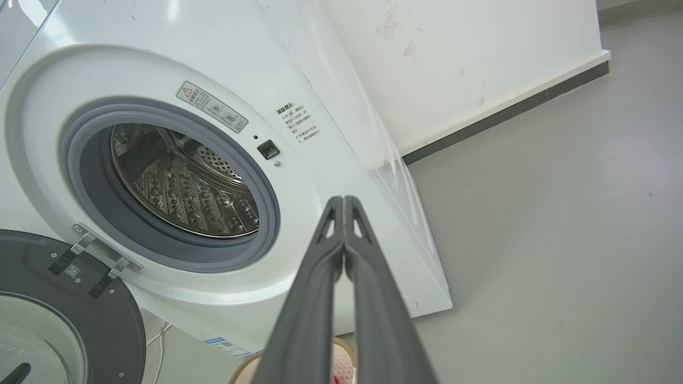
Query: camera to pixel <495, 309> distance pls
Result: I'd say 49.8 cm.
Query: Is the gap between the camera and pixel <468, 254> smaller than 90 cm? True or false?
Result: True.
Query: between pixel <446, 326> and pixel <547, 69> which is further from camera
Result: Looks like pixel <547, 69>.
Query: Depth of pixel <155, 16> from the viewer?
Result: Looks like 24.7 cm.
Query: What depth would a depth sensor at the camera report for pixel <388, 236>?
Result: Somewhere near 40.3 cm.
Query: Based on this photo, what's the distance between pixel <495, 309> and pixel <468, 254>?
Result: Around 14.3 cm.
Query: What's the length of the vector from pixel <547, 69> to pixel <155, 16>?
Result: Estimated: 99.7 cm.
